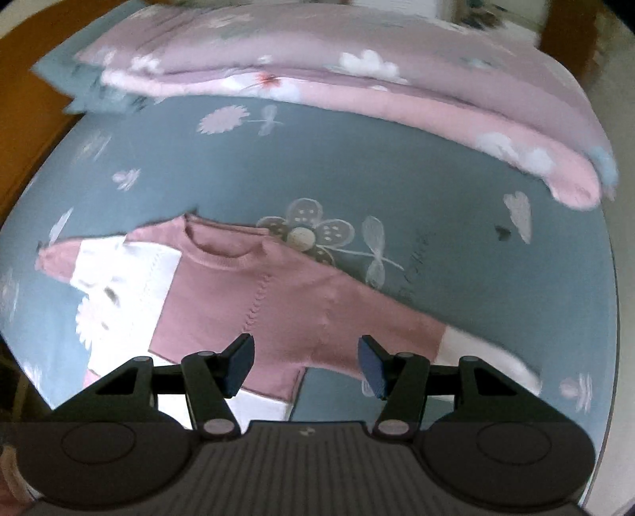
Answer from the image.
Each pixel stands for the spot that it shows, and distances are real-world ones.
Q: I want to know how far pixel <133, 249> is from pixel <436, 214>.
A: 623 mm
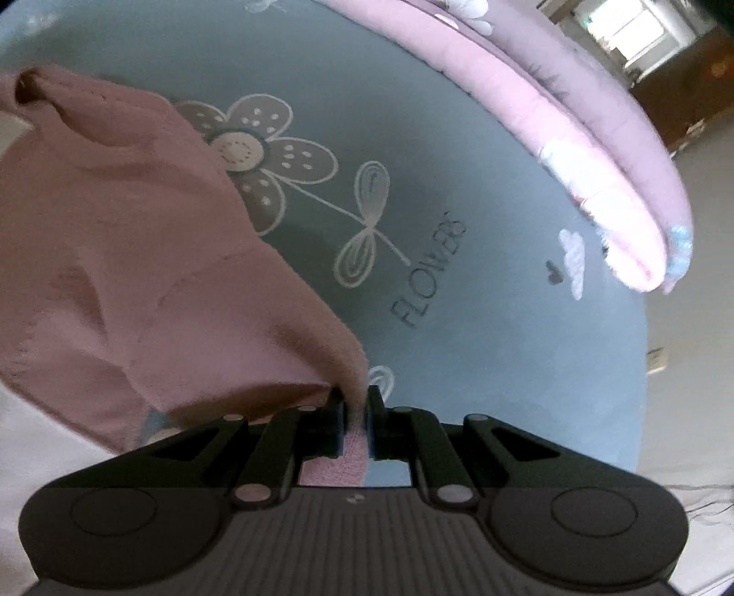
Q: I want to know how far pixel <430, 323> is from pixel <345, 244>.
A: 97 mm
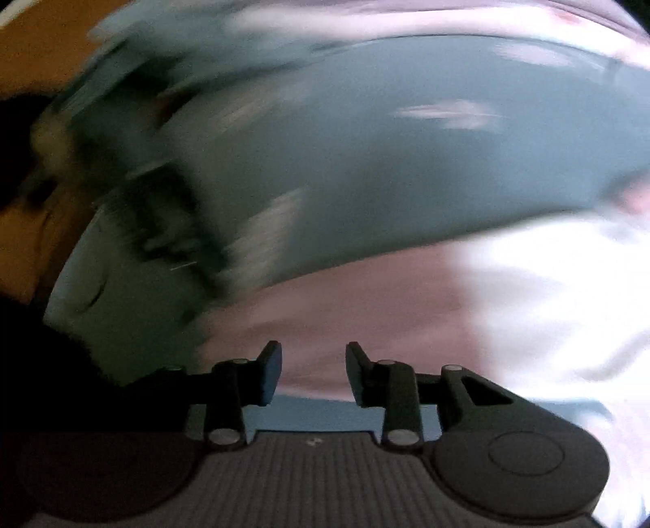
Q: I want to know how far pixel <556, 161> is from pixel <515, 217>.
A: 96 mm
